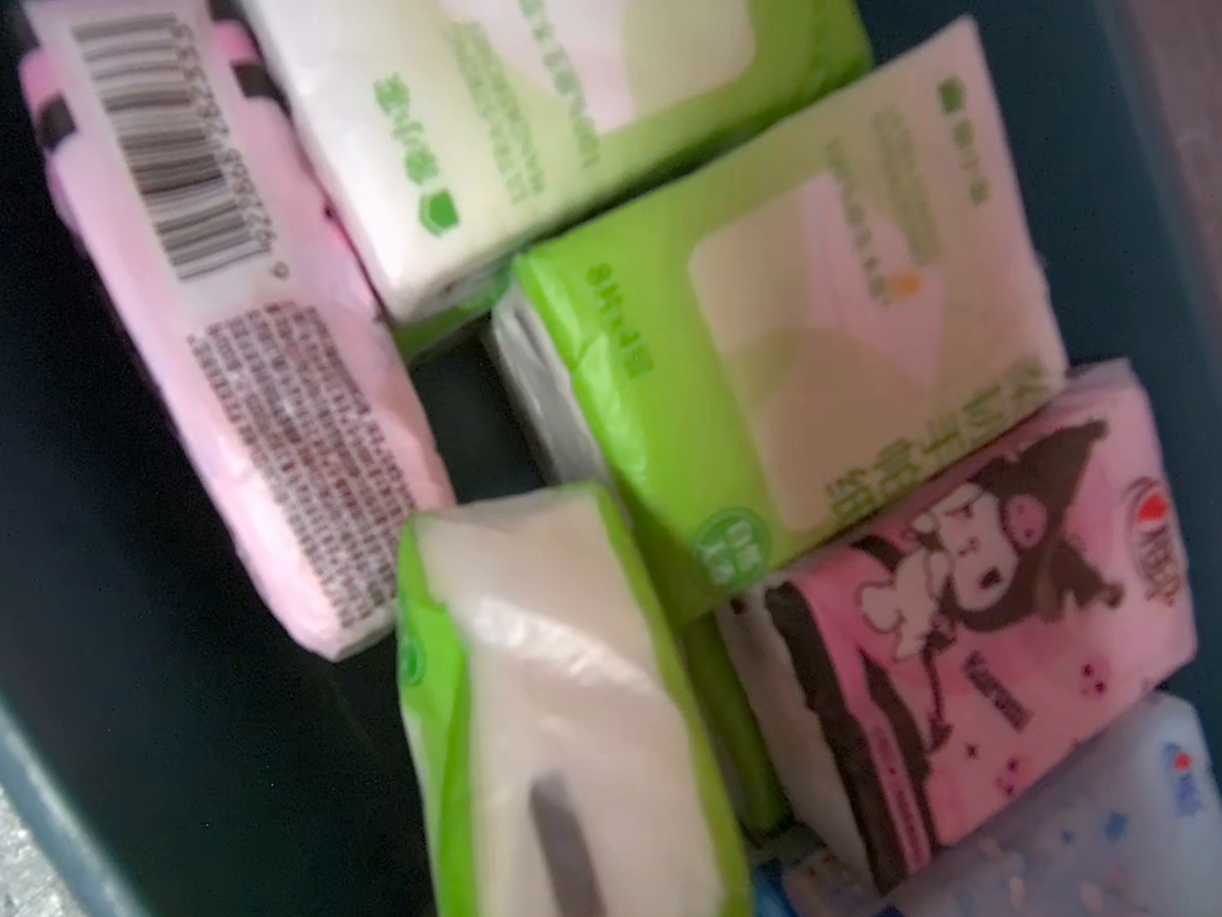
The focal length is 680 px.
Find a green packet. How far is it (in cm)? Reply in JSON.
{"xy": [771, 340], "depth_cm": 9.1}
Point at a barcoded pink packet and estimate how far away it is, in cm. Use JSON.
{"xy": [190, 201], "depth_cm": 7.6}
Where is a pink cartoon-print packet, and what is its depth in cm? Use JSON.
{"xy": [974, 633], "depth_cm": 10.4}
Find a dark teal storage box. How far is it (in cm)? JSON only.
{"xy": [203, 764], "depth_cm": 9.6}
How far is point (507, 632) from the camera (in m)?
0.073
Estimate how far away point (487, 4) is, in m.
0.079
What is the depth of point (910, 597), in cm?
9.9
